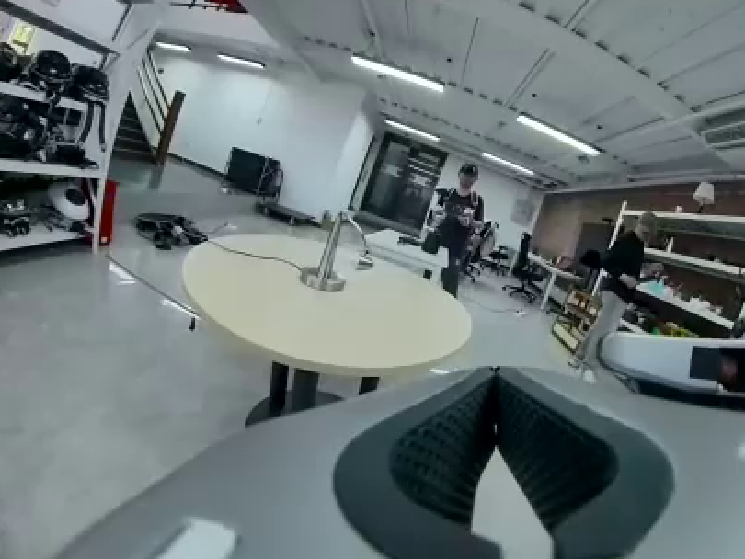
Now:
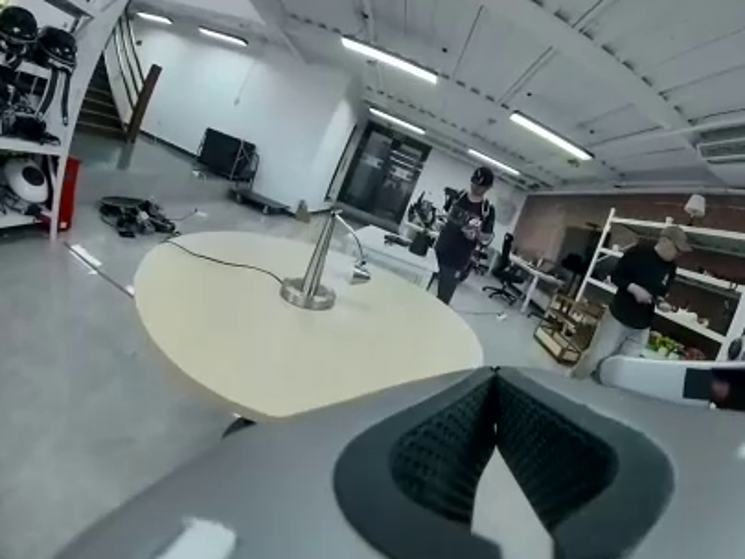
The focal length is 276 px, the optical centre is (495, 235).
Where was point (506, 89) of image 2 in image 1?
[511, 92]
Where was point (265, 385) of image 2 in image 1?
[282, 335]
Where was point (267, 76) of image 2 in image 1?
[286, 95]
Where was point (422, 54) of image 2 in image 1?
[428, 65]
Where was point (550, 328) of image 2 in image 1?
[568, 323]
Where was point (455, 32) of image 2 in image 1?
[456, 42]
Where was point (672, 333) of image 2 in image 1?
[687, 323]
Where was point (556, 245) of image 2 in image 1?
[573, 242]
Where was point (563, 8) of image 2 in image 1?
[553, 10]
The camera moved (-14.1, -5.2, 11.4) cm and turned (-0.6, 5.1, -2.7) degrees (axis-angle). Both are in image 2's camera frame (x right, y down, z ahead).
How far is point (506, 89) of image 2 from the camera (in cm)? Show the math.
Match in image 1: (511, 92)
Lens distortion: too large to triangulate
Estimated depth ~ 349.0 cm
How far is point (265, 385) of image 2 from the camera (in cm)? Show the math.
Match in image 1: (282, 335)
Lens distortion: too large to triangulate
Estimated depth ~ 33.4 cm
